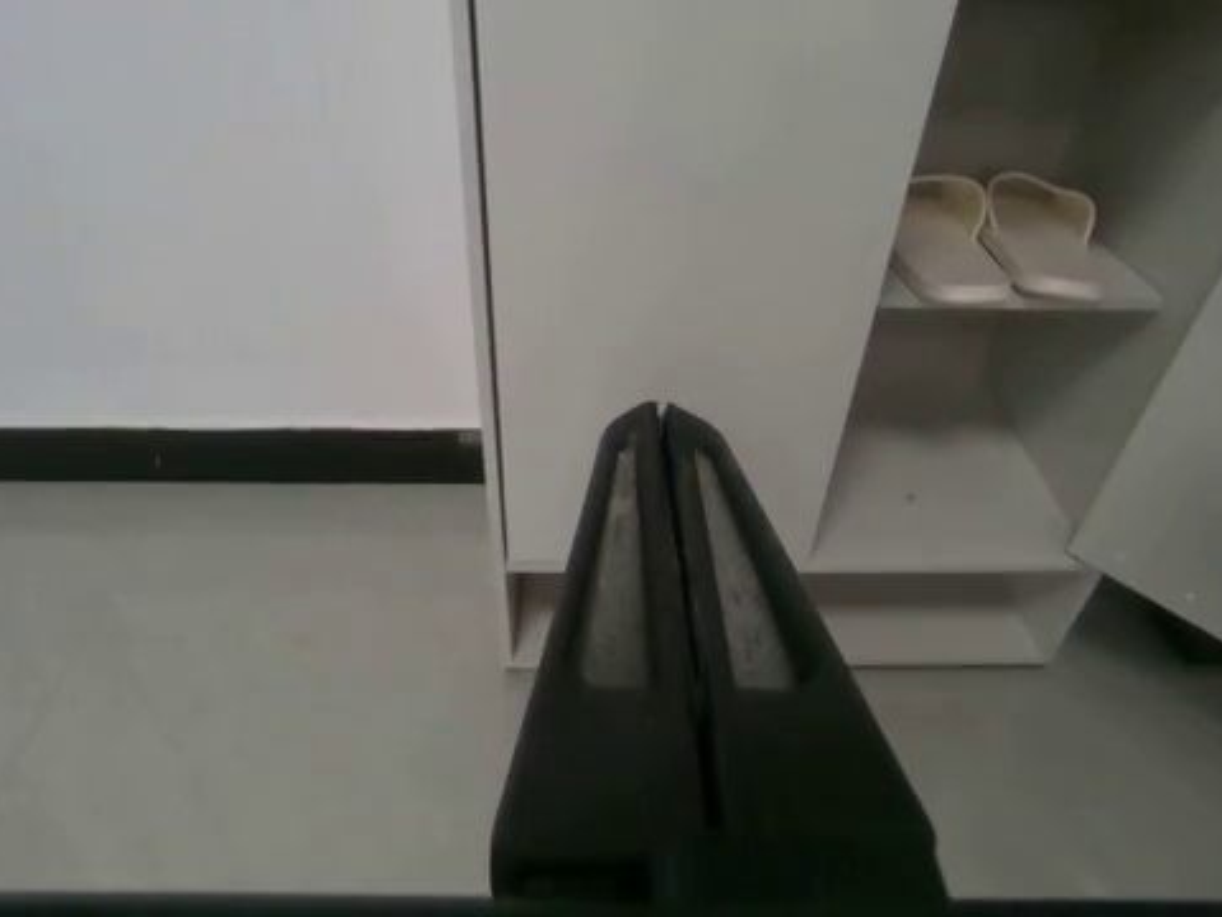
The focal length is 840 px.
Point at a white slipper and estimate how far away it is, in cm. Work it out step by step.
Location: (1039, 215)
Edge pixels: (981, 235), (1090, 235)
Apparent size = 1090 - 981 = 109 px
Actual size ≈ 8.9 cm
Depth = focal length × actual size / apparent size = 840 × 8.9 / 109 = 68.6 cm
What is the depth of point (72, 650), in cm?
82.1
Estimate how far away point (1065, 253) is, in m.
0.66
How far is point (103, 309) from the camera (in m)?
0.85
